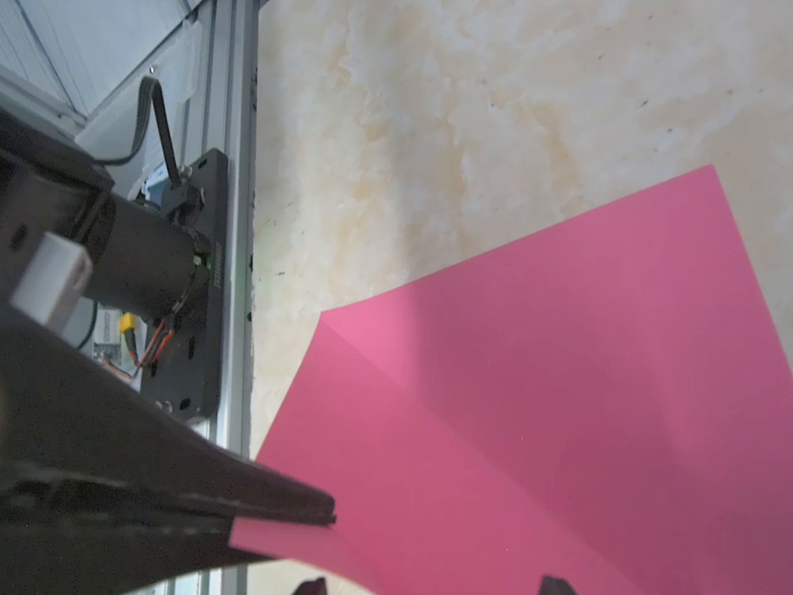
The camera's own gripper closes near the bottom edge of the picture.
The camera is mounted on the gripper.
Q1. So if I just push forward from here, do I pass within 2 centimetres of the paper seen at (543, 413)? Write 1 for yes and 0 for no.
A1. 0

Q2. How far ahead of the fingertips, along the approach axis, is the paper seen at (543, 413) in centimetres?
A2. 7.7 centimetres

